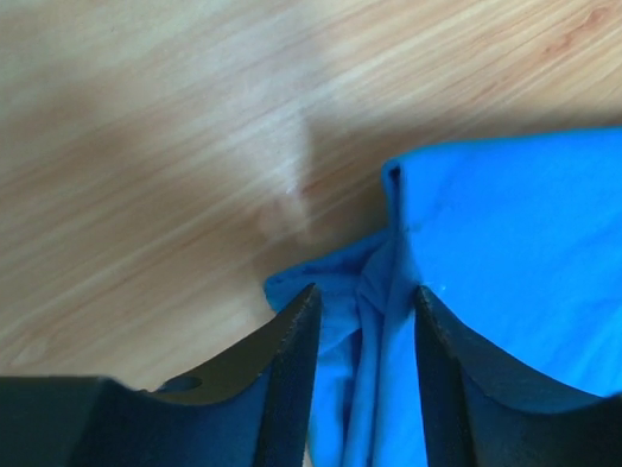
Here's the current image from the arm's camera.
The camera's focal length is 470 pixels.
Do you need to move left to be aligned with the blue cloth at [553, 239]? no
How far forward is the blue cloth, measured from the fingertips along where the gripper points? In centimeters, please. 5 centimetres
